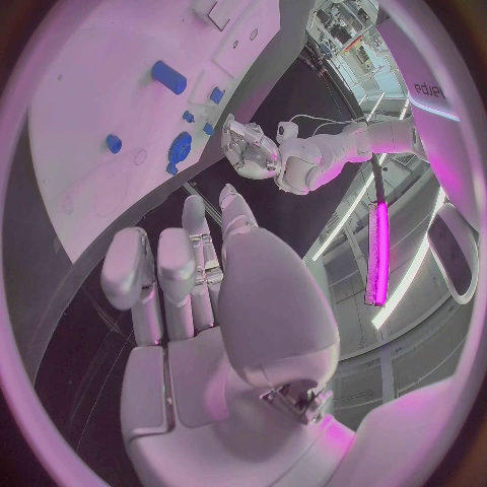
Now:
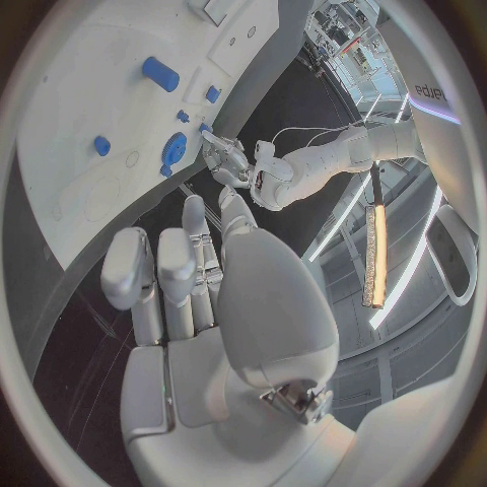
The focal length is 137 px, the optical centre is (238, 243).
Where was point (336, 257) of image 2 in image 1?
[339, 256]
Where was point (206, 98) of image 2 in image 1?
[210, 99]
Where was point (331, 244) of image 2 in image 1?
[334, 243]
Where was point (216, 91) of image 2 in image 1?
[220, 92]
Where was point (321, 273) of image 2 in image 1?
[324, 272]
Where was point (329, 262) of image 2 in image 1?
[332, 261]
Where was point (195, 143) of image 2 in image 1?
[199, 142]
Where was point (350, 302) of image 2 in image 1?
[353, 302]
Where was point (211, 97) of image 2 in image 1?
[215, 98]
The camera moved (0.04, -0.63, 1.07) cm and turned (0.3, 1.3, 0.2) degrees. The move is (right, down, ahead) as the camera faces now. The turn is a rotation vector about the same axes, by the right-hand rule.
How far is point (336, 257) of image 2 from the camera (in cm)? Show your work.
Same point in image 1: (339, 256)
Lens distortion: too large to triangulate
Estimated depth: about 283.2 cm
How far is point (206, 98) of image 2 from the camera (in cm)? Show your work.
Same point in image 1: (210, 99)
Lens distortion: too large to triangulate
Estimated depth: about 21.2 cm
